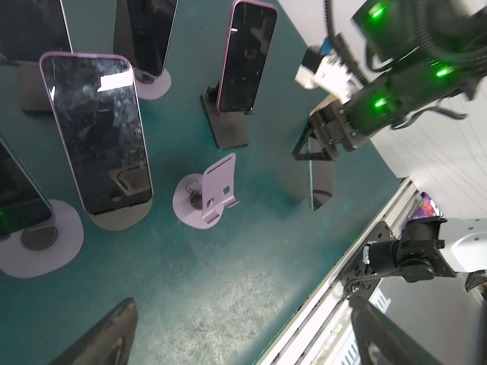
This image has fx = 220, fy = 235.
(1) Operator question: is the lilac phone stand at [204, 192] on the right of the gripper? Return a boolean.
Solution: false
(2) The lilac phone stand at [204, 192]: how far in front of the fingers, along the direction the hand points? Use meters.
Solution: 0.179 meters or so.
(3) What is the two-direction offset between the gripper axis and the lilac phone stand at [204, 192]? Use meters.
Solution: You'd move 0.044 meters left and 0.040 meters down.
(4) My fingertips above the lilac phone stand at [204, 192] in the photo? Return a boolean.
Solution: False.
